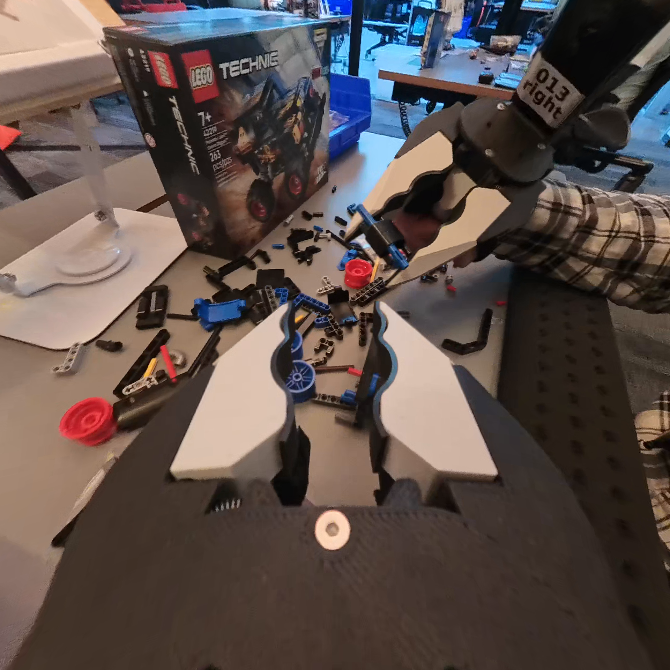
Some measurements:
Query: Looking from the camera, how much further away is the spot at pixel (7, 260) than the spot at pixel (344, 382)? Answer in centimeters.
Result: 7.9 cm
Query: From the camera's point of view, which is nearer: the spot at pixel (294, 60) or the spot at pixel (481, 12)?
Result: the spot at pixel (294, 60)
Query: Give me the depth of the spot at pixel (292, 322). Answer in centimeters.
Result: 12.9 cm
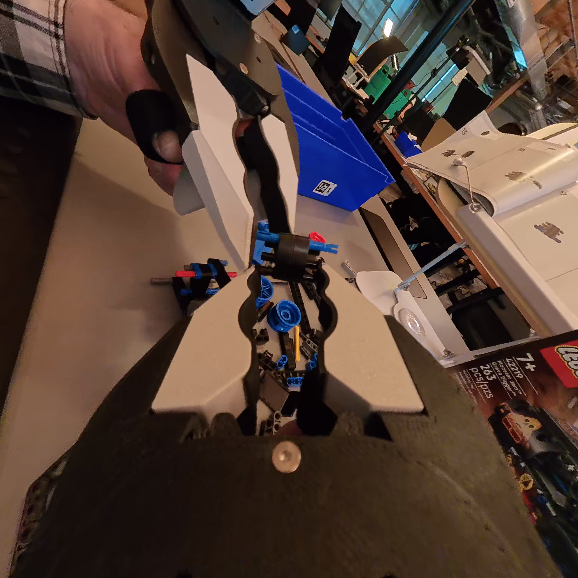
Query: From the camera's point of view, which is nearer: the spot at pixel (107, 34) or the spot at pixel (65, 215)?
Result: the spot at pixel (107, 34)
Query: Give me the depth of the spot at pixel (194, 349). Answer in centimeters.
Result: 7.8 cm
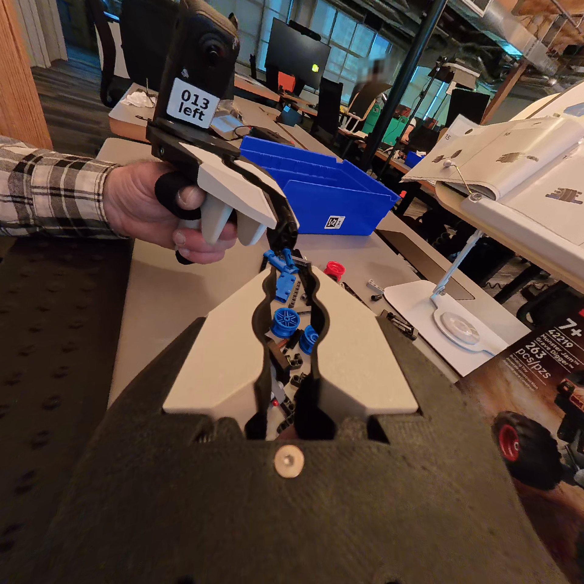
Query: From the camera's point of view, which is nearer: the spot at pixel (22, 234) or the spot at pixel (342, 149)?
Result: the spot at pixel (22, 234)
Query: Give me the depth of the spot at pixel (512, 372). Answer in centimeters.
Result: 21.9 cm
